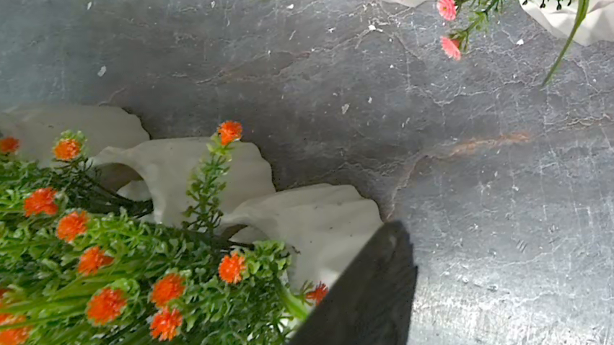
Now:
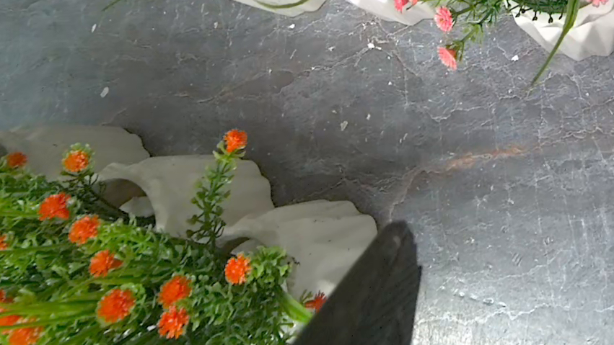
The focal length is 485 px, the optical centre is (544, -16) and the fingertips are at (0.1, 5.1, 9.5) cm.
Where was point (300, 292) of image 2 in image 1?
[300, 283]
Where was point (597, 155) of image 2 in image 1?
[604, 143]
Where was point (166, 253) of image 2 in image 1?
[160, 247]
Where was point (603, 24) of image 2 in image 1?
[613, 10]
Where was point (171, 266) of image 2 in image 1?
[165, 260]
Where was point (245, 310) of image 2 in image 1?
[243, 305]
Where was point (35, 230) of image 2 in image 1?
[25, 221]
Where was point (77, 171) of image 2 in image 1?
[69, 159]
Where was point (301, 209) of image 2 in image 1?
[302, 194]
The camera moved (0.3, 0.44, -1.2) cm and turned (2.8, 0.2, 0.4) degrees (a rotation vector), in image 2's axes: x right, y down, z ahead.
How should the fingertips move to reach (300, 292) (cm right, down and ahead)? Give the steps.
Match in image 1: (300, 283)
Lens distortion: small
With the camera's turn undone = (300, 283) rotated by (-2.8, -0.2, -0.4) degrees = (292, 319)
Shift in y = 319 - 292 = 27 px
Pixels from centre = 319 - (-16) = 335 px
Depth = (focal length × move down - pixels from centre × move ahead) / shift = (485 × 0.44 - 335 × (-1.2)) / 27 = (213.4 - (-402)) / 27 = 615.4 / 27 = 22.8 cm
Right of the camera ≈ -11.5 cm
Down from the camera ≈ 13.6 cm
Offset = (right, down, depth) - fingertips = (-11.5, 13.6, 22.8) - (0.1, 5.1, 9.5) = (-11.6, 8.5, 13.3) cm
Would closing now pinch that exact spot? no
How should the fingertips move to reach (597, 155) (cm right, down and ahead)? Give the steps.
Match in image 1: (604, 143)
Lens distortion: small
With the camera's turn undone = (604, 143) rotated by (-2.8, -0.2, -0.4) degrees = (605, 169)
Shift in y = 169 - 155 = 14 px
Pixels from centre = 169 - (-16) = 185 px
Depth = (focal length × move down - pixels from centre × move ahead) / shift = (485 × 0.44 - 185 × (-1.2)) / 14 = (213.4 - (-222)) / 14 = 435.4 / 14 = 31.1 cm
Right of the camera ≈ 3.4 cm
Down from the camera ≈ 10.3 cm
Offset = (right, down, depth) - fingertips = (3.4, 10.3, 31.1) - (0.1, 5.1, 9.5) = (3.3, 5.2, 21.6) cm
Would closing now pinch that exact spot? no
